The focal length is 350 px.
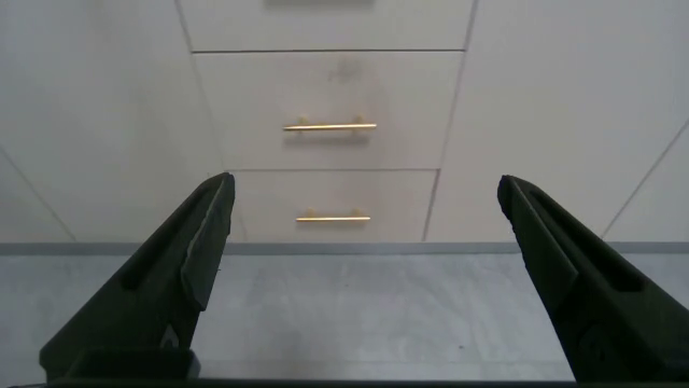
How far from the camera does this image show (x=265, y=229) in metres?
0.745

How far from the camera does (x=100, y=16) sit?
465 mm

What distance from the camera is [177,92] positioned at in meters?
0.540

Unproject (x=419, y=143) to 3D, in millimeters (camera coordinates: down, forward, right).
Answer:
(-85, 592, 128)

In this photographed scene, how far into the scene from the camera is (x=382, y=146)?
0.596m

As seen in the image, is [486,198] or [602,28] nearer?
[602,28]

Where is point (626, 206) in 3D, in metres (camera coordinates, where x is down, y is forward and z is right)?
(0.023, 0.684, 0.555)

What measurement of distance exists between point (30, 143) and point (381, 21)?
631 millimetres

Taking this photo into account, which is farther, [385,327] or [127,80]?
[385,327]

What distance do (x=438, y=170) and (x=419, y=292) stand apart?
0.305 m

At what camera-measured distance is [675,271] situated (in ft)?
2.623

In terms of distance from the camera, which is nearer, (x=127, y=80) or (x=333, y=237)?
(x=127, y=80)

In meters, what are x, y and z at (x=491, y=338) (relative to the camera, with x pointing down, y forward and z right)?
(0.293, 0.709, 0.300)

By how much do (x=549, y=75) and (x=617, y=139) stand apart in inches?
7.48

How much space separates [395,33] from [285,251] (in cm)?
57.4

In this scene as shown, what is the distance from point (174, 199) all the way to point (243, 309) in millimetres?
278

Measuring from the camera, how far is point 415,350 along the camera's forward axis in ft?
2.291

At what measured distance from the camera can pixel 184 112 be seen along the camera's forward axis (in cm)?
56.3

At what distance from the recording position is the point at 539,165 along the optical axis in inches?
24.35

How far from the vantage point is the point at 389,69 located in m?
0.507

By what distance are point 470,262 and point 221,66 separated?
684 millimetres
